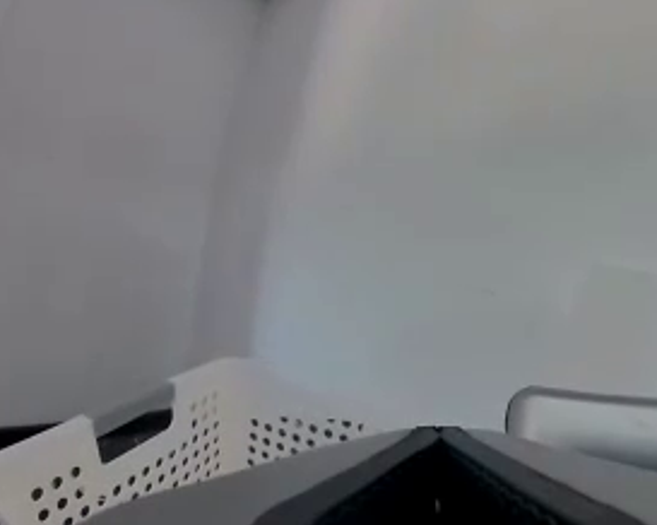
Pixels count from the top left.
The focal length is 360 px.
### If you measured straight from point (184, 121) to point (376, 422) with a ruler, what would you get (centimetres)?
144 cm

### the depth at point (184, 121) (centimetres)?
142 cm

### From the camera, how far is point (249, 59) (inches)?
58 in

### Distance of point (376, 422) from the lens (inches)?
13 in

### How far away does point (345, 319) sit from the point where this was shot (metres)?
0.89 m

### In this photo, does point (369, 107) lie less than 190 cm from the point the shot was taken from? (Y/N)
Y

